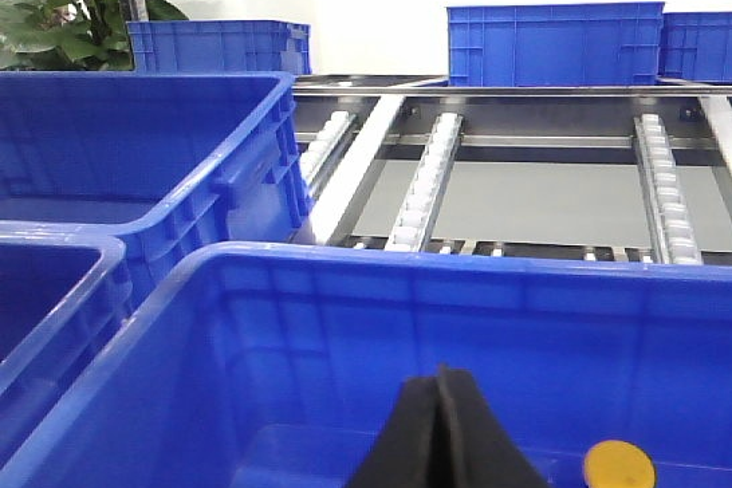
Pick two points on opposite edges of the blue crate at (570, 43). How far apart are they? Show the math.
Physical size ≈ 42.7 cm
Edge pixels: (450, 47), (659, 43)
Size in pixels = sqrt((659 - 450)^2 + (47 - 43)^2) = 209 px
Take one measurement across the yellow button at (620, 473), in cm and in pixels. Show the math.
Physical size ≈ 3.8 cm
Edge pixels: (583, 473), (654, 473)
Size in pixels = 654 - 583 = 71 px
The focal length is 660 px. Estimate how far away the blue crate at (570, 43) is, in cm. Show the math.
Depth = focal length * physical size / size in pixels = 660 * 42.7 / 209 = 134.8 cm
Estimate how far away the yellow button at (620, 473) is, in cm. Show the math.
Depth = focal length * physical size / size in pixels = 660 * 3.8 / 71 = 35.3 cm
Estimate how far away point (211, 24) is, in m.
1.727
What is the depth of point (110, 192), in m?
0.826
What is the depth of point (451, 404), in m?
0.099
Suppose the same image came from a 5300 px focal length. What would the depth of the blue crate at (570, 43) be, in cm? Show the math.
Depth = focal length * physical size / size in pixels = 5300 * 42.7 / 209 = 1082.8 cm
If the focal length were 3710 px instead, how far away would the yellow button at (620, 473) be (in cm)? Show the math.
Depth = focal length * physical size / size in pixels = 3710 * 3.8 / 71 = 198.6 cm
